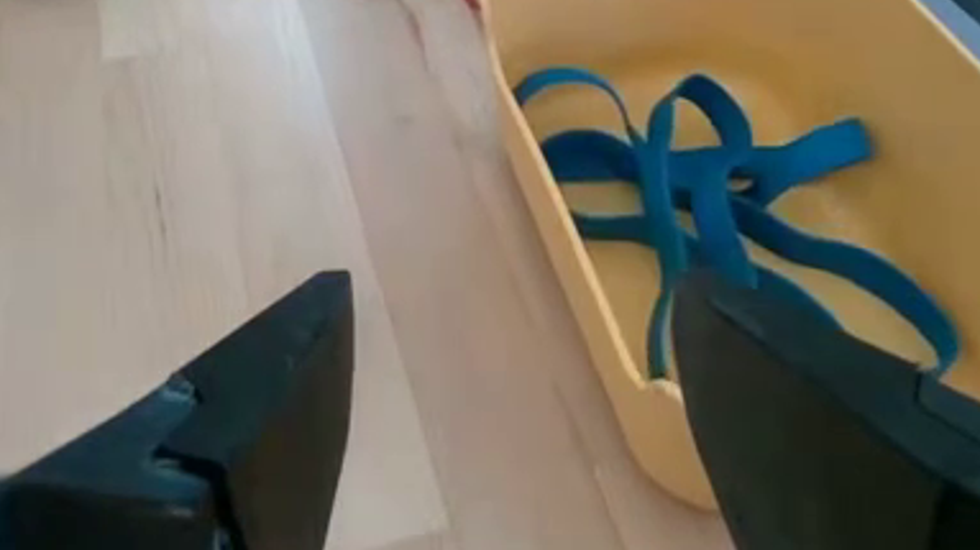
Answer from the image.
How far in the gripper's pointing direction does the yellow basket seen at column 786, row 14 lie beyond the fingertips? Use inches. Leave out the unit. 9.2
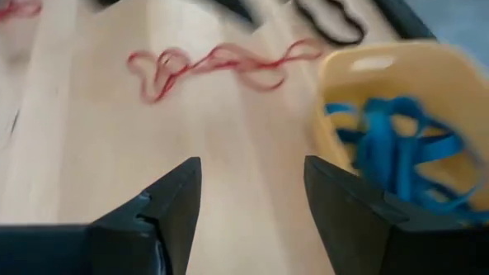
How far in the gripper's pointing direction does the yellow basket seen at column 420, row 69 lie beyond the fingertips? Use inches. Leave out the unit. 6.7
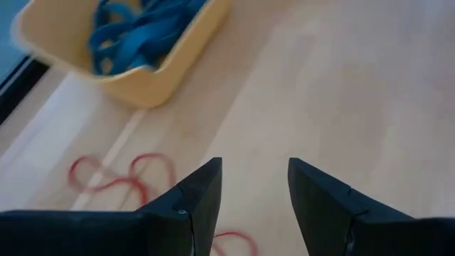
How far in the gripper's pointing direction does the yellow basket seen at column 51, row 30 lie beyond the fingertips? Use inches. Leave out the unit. 5.7
